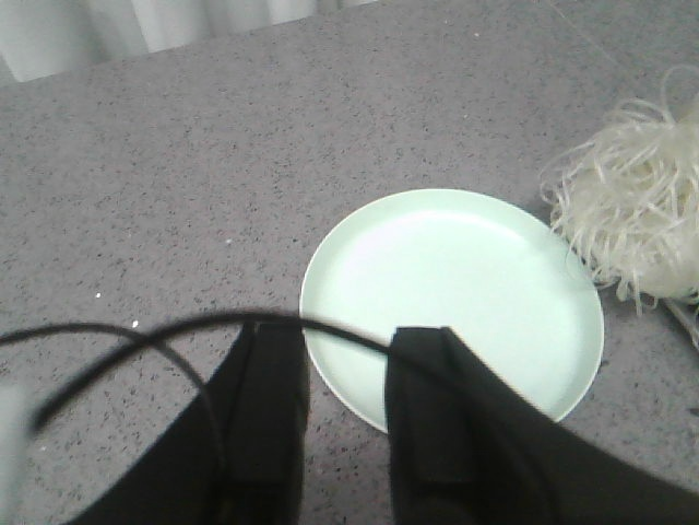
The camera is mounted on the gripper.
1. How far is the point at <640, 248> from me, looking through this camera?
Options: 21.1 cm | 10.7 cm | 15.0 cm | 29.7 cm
29.7 cm
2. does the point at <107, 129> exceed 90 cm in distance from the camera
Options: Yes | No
No
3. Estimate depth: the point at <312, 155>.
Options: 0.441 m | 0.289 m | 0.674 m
0.441 m
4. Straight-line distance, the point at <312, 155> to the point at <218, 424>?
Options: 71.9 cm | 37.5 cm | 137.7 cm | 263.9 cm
37.5 cm
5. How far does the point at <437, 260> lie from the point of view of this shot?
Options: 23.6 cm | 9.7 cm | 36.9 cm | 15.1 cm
36.9 cm
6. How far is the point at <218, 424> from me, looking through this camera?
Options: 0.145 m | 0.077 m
0.077 m
